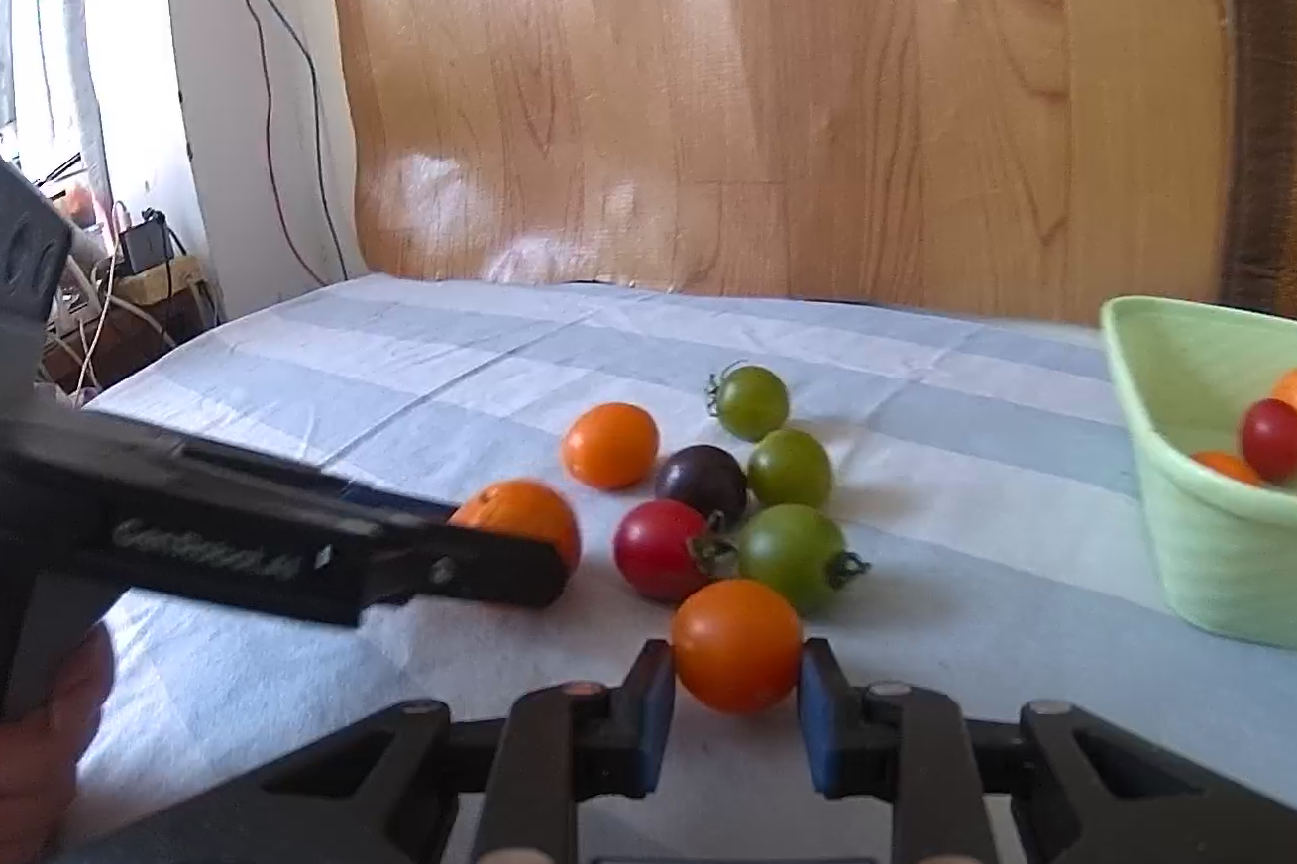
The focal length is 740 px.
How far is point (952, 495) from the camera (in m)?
0.24
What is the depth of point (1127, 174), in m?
0.34
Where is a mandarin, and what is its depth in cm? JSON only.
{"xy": [522, 513], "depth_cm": 19.5}
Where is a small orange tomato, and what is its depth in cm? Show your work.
Pixel: (737, 647)
Edges: (736, 579), (736, 715)
Apparent size = 715 − 579 = 136 px
Actual size ≈ 2.7 cm
Depth = focal length × actual size / apparent size = 740 × 2.7 / 136 = 14.7 cm
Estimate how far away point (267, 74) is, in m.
0.60
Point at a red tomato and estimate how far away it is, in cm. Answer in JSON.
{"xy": [663, 548], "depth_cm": 19.5}
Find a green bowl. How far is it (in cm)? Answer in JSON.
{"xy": [1295, 581], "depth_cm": 14.2}
